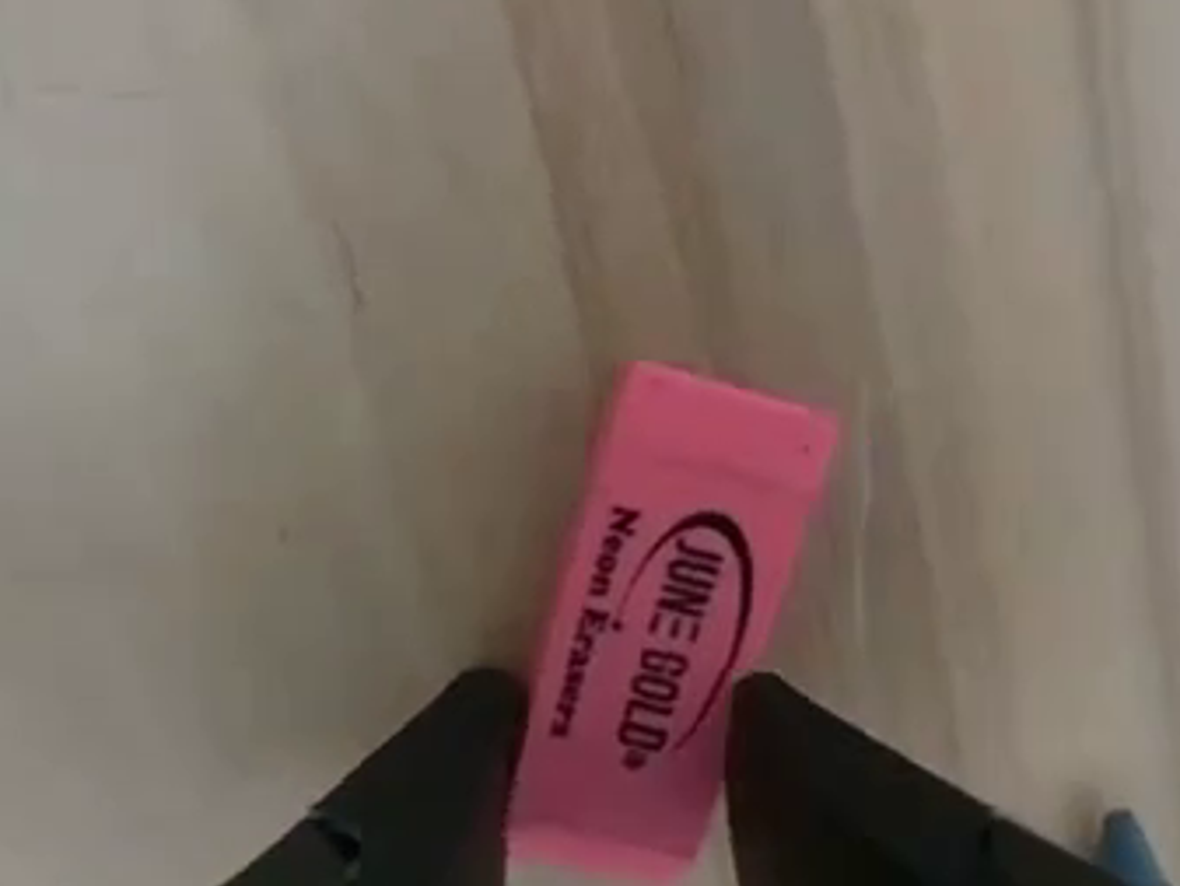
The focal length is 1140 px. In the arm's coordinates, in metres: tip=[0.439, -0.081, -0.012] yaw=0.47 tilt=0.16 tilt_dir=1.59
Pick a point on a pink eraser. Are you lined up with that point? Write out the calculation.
Pink eraser: at (670, 674)
Where the gripper would land: (630, 718)
Error right in the picture ≈ 0.000 m
Error up in the picture ≈ 0.011 m
Picture right, in the arm's axes = (cos(yaw), sin(yaw)) = (cos(0.47), sin(0.47)) = (0.892, 0.453)
Picture up, in the arm's axes = (-sin(yaw), cos(yaw)) = (-0.453, 0.892)
Move = error right · picture right + error up · picture up = 0.000 · (0.892, 0.453) + 0.011 · (-0.453, 0.892) = (-0.005, 0.010) m
New position = tip + move = (0.439, -0.081) + (-0.005, 0.010) = (0.434, -0.071) m
Distance to move = √((-0.005)² + 0.010²) = 0.011 m
Lined up (within 0.02 m)? 0.011 < 0.02, so yes
